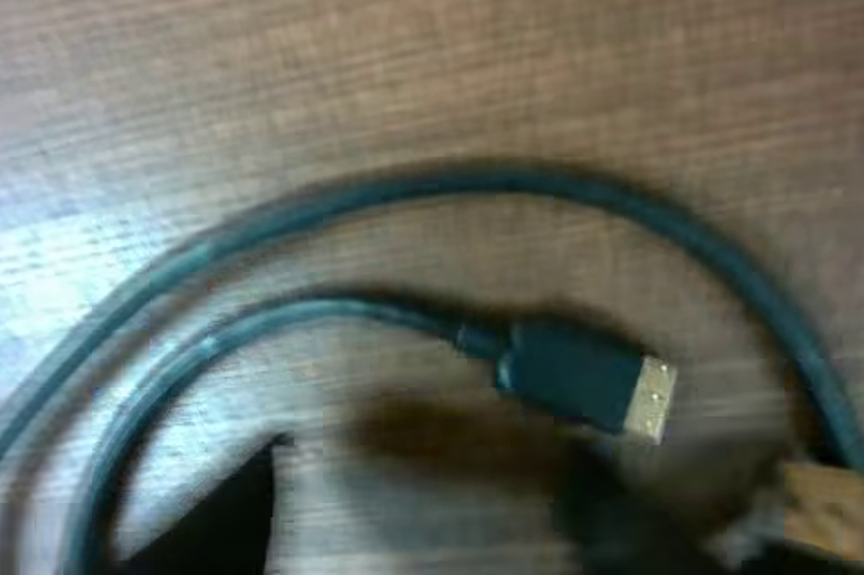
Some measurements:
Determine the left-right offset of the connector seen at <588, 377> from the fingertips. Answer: Right: 26 mm
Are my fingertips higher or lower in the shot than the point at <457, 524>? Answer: Higher
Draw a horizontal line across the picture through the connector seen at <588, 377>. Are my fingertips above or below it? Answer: Below
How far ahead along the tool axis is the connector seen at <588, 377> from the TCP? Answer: 7 mm
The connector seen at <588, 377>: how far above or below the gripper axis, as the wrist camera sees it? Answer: Up: 12 mm
